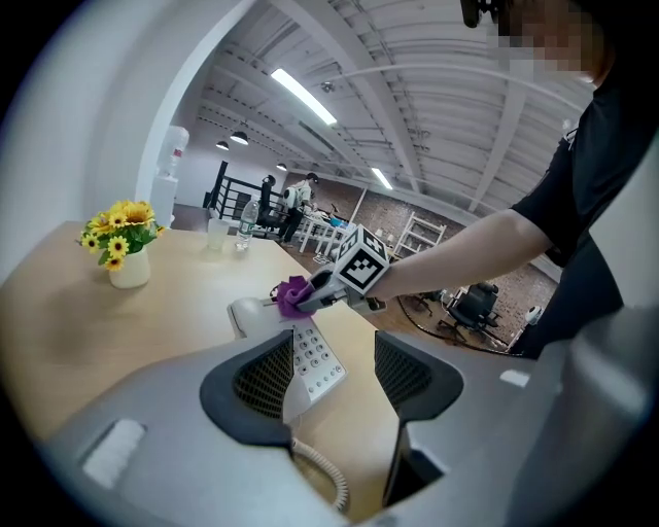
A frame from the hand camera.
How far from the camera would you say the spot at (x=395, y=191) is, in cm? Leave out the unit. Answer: 481.9
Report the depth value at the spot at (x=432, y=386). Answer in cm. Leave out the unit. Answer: 4.3
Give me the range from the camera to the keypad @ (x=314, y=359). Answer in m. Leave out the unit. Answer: 0.253
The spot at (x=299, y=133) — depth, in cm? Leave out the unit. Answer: 377.7
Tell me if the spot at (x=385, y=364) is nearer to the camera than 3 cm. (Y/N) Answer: N.
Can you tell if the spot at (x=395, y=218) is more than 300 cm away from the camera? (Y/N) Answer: Y.
